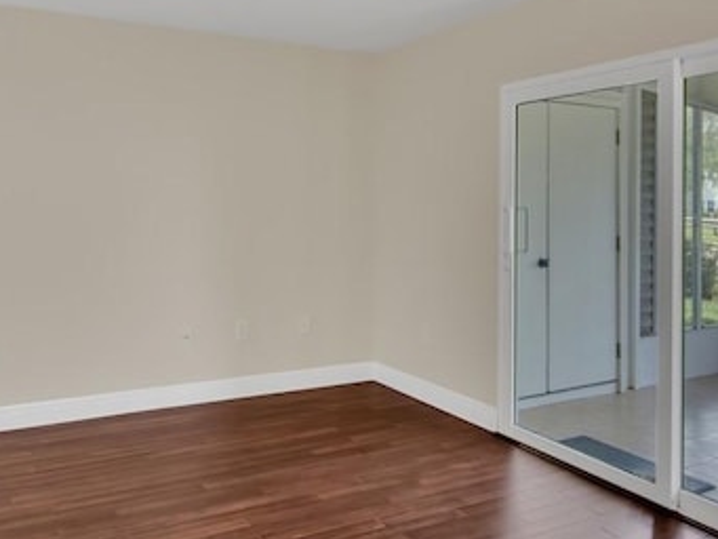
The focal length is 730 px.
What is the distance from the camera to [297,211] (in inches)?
206

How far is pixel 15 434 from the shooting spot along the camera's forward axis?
170 inches

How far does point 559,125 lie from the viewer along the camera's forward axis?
3.98 meters

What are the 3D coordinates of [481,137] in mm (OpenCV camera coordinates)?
(741, -800, 4355)

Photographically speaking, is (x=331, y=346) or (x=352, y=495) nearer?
(x=352, y=495)

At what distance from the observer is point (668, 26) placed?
10.2 feet

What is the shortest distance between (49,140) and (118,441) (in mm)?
1801

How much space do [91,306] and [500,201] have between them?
256cm

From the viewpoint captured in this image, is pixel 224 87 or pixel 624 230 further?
pixel 224 87

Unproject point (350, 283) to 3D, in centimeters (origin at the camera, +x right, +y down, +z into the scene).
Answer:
(-6, 9, 546)

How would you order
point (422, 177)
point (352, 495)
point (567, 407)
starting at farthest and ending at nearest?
1. point (422, 177)
2. point (567, 407)
3. point (352, 495)

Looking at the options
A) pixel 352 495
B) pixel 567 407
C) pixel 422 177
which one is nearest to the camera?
pixel 352 495

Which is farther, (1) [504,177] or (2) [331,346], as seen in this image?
(2) [331,346]

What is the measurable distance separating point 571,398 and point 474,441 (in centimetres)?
60

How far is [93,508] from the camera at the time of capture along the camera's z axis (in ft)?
11.0

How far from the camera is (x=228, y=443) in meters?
4.18

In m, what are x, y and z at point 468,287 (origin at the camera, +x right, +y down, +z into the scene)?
(0.68, 0.10, 4.56)

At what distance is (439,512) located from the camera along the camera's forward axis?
3.28 metres

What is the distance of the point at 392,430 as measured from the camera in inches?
173

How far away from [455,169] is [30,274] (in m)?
2.64

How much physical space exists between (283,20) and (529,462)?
9.58ft

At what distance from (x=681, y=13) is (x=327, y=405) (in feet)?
10.4

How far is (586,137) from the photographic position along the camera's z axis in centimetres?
388
